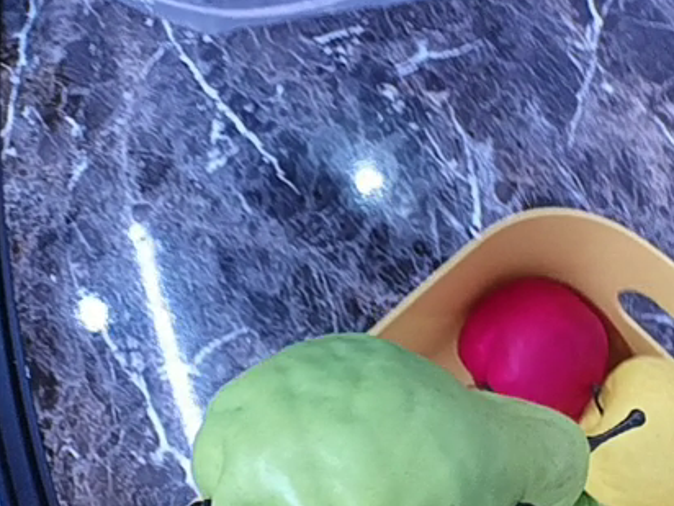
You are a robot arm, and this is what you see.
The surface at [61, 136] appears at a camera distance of 438 millimetres.
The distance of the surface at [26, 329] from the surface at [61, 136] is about 167 millimetres.
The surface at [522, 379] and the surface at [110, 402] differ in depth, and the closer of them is the surface at [522, 379].
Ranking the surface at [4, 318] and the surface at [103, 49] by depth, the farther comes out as the surface at [103, 49].
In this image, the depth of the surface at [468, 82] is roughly 382 millimetres.
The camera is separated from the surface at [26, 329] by 384 millimetres.
